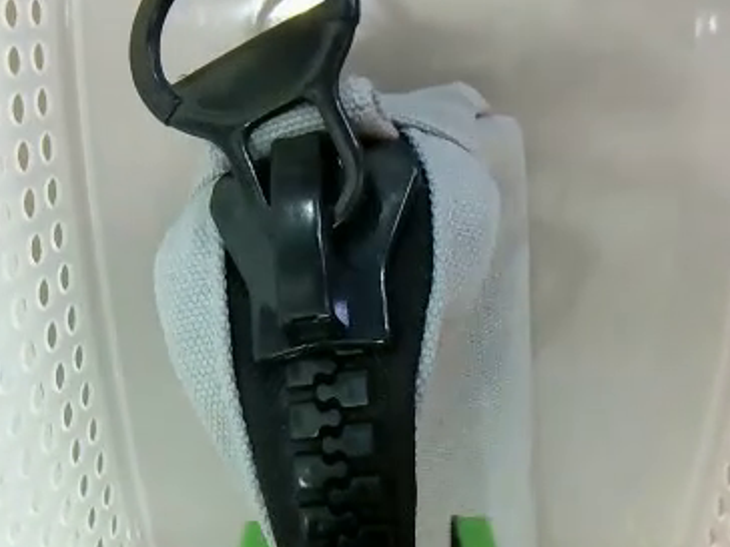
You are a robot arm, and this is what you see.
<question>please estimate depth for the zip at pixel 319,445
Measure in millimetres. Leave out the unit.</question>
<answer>109</answer>
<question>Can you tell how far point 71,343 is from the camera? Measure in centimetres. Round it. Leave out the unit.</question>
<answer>19</answer>
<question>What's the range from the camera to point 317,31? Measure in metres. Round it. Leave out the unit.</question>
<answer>0.11</answer>
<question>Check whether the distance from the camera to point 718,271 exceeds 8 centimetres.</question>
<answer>Yep</answer>
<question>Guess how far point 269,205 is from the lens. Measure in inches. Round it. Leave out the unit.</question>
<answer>4</answer>
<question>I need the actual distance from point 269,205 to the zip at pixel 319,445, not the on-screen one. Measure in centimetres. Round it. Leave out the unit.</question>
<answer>4</answer>
